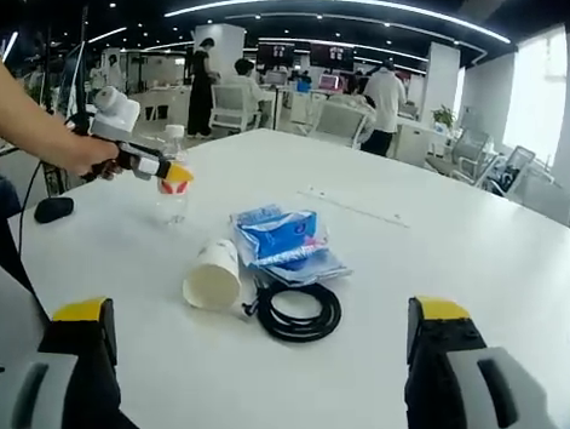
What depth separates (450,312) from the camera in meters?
0.084

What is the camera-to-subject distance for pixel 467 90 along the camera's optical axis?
4.174 metres

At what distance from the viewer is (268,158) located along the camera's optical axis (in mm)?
844

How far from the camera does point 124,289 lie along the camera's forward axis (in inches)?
11.18

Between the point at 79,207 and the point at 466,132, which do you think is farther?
the point at 466,132

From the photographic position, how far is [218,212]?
0.495 meters

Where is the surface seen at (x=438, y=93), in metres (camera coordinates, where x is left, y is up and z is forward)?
(-3.331, 2.429, 4.240)

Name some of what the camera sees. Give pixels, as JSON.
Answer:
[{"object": "clear plastic bag", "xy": [303, 267]}, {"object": "worktop", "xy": [499, 270]}]

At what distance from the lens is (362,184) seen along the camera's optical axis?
0.737 metres

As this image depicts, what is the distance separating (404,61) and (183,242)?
6.244m

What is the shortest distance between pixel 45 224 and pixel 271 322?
0.475 metres

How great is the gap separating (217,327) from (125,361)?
117 mm

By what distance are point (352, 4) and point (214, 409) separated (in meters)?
5.163

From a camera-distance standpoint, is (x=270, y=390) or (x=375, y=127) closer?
(x=270, y=390)

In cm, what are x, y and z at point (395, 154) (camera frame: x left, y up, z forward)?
(-137.2, 71.0, 288.3)

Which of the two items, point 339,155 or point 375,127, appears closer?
point 339,155

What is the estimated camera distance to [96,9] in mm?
2633

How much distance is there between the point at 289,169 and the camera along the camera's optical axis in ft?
2.540
